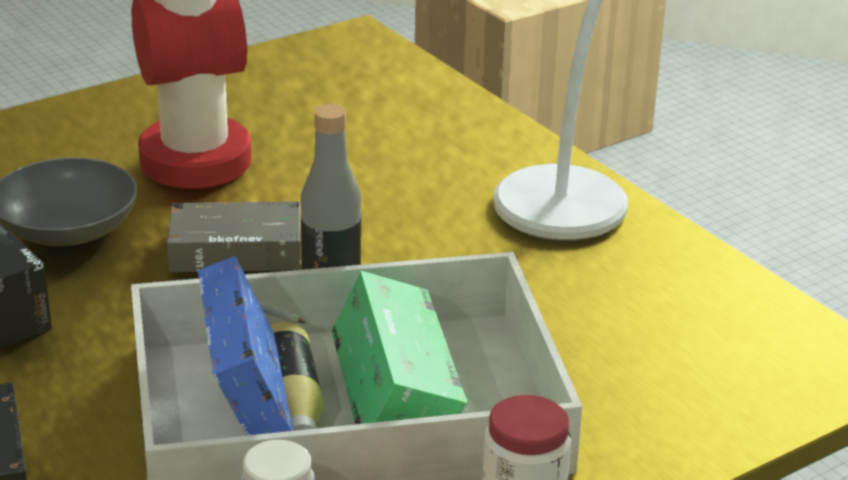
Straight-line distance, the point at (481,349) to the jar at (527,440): 1.1ft.
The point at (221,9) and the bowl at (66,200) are 0.9ft apart.
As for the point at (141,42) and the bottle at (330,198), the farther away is the point at (141,42).
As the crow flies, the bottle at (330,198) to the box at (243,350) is 0.8ft.
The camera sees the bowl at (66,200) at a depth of 6.3ft.
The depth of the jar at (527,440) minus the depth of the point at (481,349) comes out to -1.1ft.
